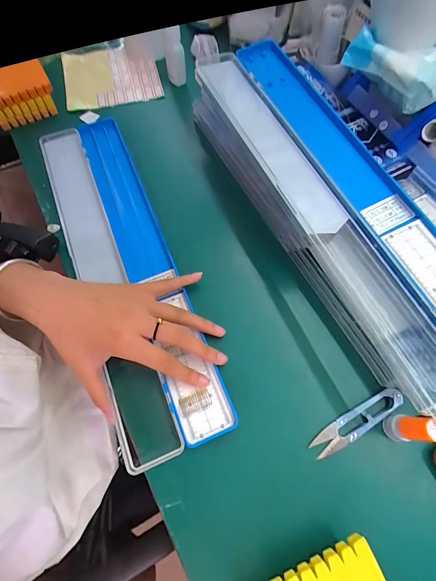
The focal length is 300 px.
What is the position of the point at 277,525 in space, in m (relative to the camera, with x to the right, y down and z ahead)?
(0.052, 0.204, 0.259)

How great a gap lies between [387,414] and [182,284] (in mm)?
244

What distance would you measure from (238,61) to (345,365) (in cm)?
38.0

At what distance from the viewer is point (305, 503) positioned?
0.265 m

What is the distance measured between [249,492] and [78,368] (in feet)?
0.650

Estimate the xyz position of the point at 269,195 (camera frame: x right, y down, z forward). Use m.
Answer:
(0.058, -0.106, 0.332)

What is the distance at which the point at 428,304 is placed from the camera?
0.253m

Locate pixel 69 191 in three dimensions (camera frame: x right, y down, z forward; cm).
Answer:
(-19.8, -13.2, 39.6)

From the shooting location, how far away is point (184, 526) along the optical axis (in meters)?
0.259

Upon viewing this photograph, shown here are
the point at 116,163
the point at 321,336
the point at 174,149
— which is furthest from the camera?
the point at 174,149

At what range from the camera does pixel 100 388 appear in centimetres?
29.0

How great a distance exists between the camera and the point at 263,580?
0.242 m

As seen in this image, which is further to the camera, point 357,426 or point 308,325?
point 308,325

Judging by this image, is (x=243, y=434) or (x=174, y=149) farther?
(x=174, y=149)

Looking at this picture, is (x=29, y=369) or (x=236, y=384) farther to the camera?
(x=236, y=384)

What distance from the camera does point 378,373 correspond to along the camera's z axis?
0.303 metres

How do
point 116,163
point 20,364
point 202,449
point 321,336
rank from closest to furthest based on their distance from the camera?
point 20,364, point 202,449, point 321,336, point 116,163

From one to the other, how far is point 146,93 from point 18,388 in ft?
1.526

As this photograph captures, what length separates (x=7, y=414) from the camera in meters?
0.242

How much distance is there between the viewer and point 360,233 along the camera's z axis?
282mm

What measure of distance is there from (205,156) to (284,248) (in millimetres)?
191

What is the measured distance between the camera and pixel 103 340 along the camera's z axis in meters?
0.270

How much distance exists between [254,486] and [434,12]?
0.601 metres
